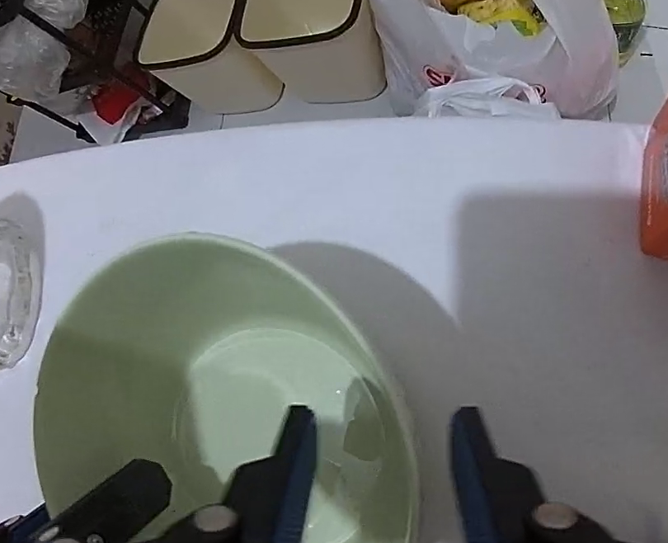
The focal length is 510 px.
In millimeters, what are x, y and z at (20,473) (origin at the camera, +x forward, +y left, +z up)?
(213, 167, -102)

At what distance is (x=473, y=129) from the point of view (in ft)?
0.526

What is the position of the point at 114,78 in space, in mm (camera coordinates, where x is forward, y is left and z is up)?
(864, 430, 372)

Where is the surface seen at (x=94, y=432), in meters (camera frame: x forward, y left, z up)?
(0.145, 0.078, -0.051)

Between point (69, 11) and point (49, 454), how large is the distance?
0.813 m

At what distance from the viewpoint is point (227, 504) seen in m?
0.083

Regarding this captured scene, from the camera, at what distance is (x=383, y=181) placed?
168mm

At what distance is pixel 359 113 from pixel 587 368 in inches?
34.01

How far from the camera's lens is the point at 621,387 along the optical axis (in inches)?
5.22

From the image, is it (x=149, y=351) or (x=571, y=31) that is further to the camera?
(x=571, y=31)

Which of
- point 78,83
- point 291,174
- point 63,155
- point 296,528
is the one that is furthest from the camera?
point 78,83

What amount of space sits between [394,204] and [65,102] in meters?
1.167

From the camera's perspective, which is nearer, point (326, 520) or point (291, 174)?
point (326, 520)

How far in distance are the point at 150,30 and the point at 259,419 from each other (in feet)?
3.090

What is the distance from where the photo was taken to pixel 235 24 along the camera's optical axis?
30.74 inches

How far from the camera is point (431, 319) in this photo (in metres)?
0.156

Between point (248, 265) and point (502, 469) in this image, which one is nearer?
point (502, 469)

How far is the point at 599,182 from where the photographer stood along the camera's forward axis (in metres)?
0.144

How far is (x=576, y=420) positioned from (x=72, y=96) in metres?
1.223

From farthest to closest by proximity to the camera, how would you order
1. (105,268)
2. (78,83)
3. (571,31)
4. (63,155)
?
(78,83), (571,31), (63,155), (105,268)

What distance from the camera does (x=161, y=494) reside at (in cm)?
14.3

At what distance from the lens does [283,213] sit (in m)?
0.179

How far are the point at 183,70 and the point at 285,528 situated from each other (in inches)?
35.98
